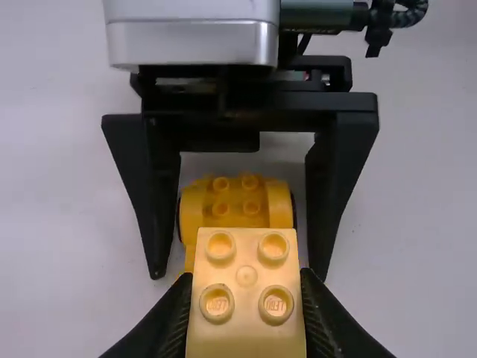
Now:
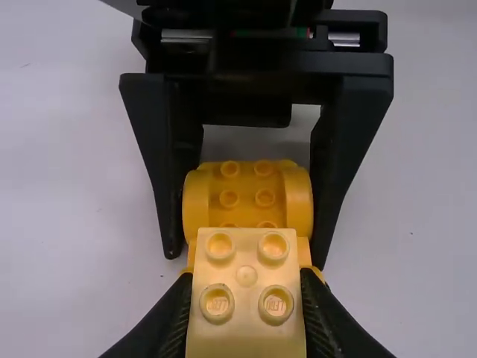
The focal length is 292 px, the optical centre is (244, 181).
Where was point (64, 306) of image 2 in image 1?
[57, 275]
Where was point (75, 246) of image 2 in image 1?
[71, 229]
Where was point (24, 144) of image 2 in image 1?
[38, 146]
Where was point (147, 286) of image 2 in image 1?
[126, 262]
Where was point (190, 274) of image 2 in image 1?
on the gripper
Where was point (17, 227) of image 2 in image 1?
[26, 213]
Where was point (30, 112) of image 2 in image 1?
[45, 121]
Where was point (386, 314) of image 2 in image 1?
hidden
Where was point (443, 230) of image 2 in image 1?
[387, 226]
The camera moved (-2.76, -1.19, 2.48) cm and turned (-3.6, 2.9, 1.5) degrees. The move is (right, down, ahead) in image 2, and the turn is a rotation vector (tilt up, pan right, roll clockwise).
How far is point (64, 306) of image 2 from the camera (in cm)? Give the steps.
Same point in image 1: (57, 275)
Lens distortion: small
With the camera's turn undone = (57, 275) rotated by (3.6, -2.9, -1.5) degrees = (42, 263)
Shift in y = 263 - 306 = -43 px
Pixels from centre = 263 - 181 = 82 px
Depth = (focal length * move down - pixels from centre * move ahead) / shift = (292 * (-1.19) - 82 * 2.48) / (-43) = (-347.48 - 203.36) / (-43) = -550.84 / (-43) = 12.8 cm
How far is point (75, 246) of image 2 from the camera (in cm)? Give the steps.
Same point in image 1: (71, 229)
Lens distortion: small
With the camera's turn undone = (71, 229) rotated by (3.6, -2.9, -1.5) degrees = (53, 216)
Shift in y = 216 - 246 = -30 px
Pixels from centre = 216 - 181 = 35 px
Depth = (focal length * move down - pixels from centre * move ahead) / shift = (292 * (-1.19) - 35 * 2.48) / (-30) = (-347.48 - 86.8) / (-30) = -434.28 / (-30) = 14.5 cm
